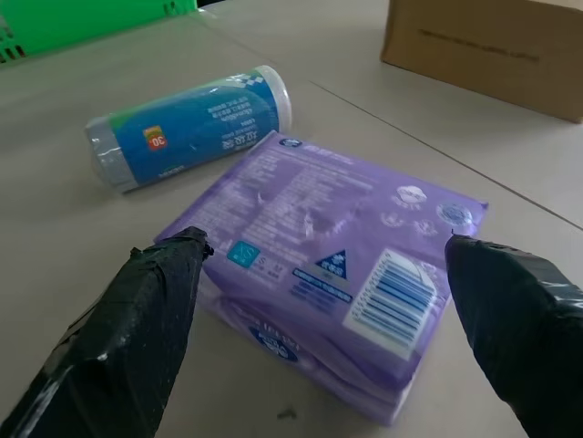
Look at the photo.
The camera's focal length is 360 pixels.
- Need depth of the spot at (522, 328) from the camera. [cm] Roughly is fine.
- It's about 7 centimeters away.
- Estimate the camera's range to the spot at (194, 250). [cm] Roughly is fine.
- 10 centimeters, roughly.
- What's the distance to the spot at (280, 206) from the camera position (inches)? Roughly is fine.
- Around 6 inches.
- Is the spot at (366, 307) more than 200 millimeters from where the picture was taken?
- no
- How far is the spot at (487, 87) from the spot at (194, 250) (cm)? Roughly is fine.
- approx 31 centimeters
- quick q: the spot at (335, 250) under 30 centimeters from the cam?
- yes
